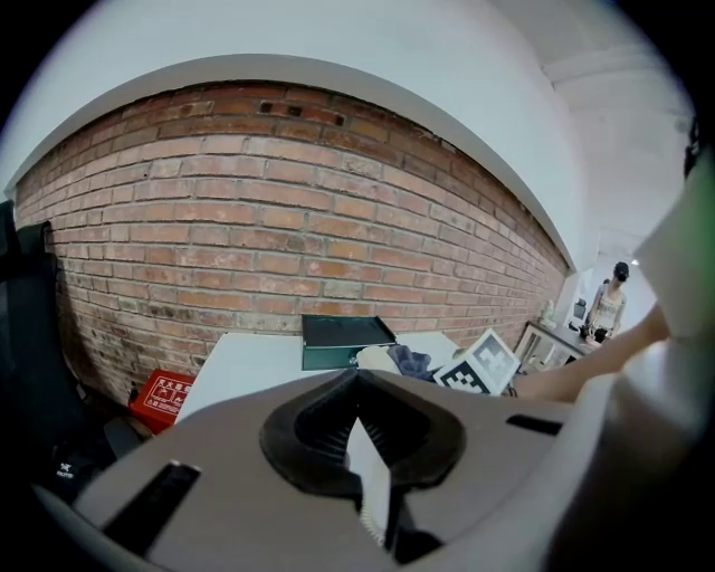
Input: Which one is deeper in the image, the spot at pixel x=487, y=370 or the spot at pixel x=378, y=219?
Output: spot at pixel x=378, y=219
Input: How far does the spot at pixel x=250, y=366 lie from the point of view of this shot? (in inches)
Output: 13.4
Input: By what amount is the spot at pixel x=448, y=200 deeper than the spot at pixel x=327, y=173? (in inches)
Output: 4.7
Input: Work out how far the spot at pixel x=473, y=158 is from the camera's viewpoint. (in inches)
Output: 17.0
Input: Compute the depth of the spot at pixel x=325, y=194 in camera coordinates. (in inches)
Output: 15.8
